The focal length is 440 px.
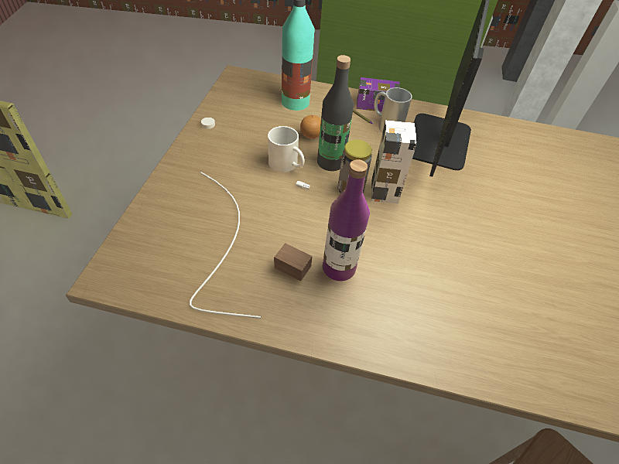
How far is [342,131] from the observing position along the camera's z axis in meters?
1.083

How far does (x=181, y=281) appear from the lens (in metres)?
0.931

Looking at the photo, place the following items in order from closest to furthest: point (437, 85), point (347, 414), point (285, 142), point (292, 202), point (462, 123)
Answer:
point (292, 202)
point (285, 142)
point (462, 123)
point (347, 414)
point (437, 85)

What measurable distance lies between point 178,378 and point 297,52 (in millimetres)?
1266

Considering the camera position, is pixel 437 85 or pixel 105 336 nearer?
pixel 105 336

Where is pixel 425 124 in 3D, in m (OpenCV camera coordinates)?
(0.352, -0.326, 1.323)

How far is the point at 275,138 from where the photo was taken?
116.4cm

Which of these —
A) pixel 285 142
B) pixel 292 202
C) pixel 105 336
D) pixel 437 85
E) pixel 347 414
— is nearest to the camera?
pixel 292 202

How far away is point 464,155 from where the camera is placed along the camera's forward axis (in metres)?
1.239

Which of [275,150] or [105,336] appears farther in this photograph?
[105,336]

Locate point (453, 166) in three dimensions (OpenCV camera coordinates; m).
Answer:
(0.395, -0.180, 1.206)

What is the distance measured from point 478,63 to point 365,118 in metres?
0.364

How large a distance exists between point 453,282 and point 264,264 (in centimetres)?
42.0

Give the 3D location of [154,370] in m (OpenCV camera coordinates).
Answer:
(-0.607, 0.543, 1.715)

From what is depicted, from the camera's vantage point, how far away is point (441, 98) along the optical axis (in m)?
2.547

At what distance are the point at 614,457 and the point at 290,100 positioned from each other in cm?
172.5

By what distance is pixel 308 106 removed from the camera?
1.363 metres

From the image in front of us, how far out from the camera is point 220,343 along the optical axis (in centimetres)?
180.2

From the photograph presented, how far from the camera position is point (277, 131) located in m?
1.149

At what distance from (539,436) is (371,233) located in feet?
2.457

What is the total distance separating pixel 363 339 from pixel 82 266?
1609mm

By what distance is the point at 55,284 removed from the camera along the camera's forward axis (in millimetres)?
1932
